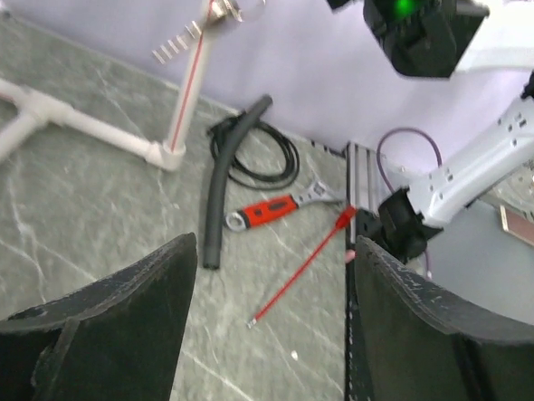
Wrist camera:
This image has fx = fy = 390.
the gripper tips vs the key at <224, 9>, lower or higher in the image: lower
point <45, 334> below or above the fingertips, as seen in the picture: below
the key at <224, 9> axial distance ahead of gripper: 32.7 cm
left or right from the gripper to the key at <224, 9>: left
